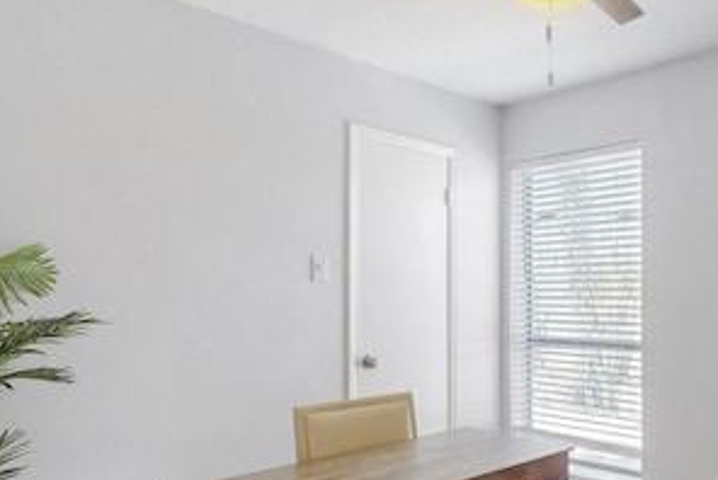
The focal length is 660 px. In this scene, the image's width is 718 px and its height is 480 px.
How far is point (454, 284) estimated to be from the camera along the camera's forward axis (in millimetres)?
3738

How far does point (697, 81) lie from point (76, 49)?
2.59m

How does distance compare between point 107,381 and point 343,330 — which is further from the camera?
point 343,330

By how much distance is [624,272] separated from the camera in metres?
3.28

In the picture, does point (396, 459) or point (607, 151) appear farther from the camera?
point (607, 151)

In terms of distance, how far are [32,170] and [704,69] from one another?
280 centimetres

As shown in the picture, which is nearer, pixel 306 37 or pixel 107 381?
pixel 107 381

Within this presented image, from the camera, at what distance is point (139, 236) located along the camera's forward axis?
281 centimetres

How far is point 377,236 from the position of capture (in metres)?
3.45

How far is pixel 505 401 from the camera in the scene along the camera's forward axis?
12.8ft

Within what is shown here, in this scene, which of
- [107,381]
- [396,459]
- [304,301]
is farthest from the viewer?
[304,301]

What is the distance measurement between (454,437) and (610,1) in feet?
5.07

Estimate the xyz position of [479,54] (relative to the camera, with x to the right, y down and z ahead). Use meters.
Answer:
(0.61, -0.90, 3.23)

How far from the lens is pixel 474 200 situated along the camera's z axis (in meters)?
3.88

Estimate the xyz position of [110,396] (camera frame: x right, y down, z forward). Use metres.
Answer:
(-0.87, 0.59, 2.68)

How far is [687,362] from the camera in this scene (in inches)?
114

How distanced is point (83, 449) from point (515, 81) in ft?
8.60

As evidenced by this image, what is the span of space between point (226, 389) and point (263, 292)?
440mm

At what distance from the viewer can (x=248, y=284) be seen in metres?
3.04

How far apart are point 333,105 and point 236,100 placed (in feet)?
1.58

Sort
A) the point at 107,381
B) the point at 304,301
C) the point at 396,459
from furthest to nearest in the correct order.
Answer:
the point at 304,301 > the point at 107,381 > the point at 396,459

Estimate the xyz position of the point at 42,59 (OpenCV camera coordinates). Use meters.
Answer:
(-1.03, -0.61, 2.68)

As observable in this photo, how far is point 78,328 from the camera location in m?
2.63
